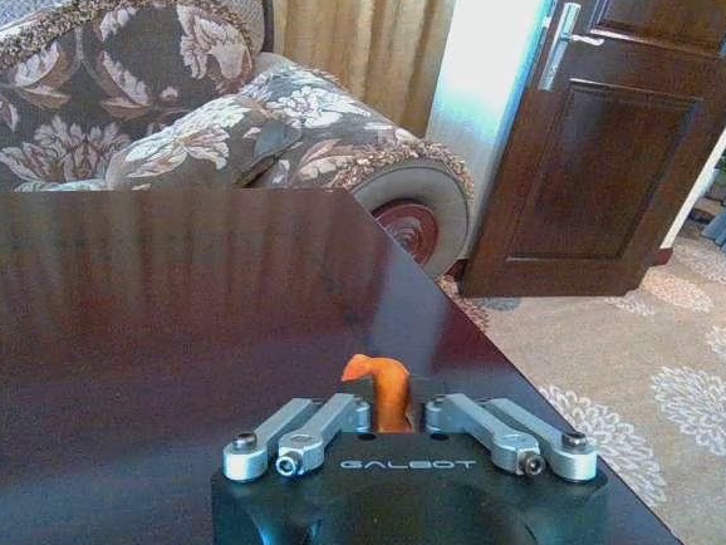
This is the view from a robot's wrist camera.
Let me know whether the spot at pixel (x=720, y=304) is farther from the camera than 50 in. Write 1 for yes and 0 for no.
1
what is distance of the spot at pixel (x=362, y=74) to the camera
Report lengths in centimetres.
Estimated at 213.5 cm.
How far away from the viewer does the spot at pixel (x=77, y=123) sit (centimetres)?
About 105.9 cm.
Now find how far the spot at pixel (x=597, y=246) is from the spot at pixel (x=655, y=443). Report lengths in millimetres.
I'd say 788 mm.
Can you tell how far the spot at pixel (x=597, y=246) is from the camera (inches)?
About 74.4 in from the camera.
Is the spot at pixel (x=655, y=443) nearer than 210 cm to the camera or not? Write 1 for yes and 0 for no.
1
